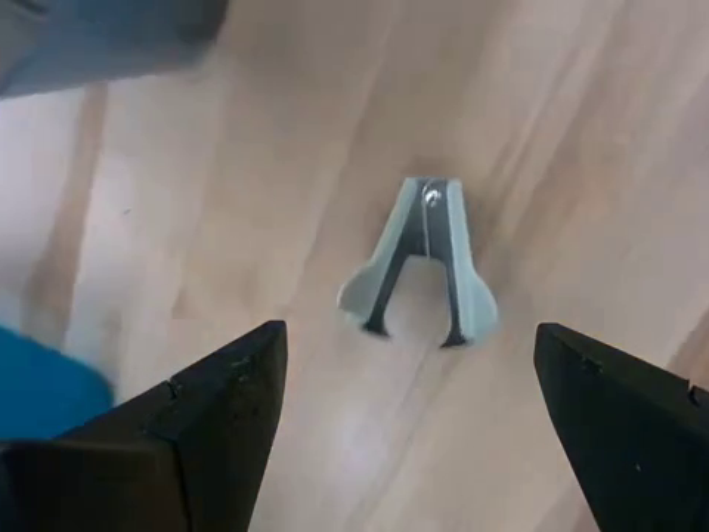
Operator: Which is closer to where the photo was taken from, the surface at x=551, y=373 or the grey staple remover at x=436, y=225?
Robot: the surface at x=551, y=373
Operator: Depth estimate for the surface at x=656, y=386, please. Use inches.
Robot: roughly 2.9 inches
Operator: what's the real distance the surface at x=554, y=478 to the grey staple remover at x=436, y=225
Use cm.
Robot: roughly 11.9 centimetres
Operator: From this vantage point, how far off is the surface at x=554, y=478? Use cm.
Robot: roughly 19.1 centimetres
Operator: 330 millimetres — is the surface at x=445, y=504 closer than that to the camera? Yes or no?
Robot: yes
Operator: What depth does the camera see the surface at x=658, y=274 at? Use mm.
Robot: roughly 158 millimetres
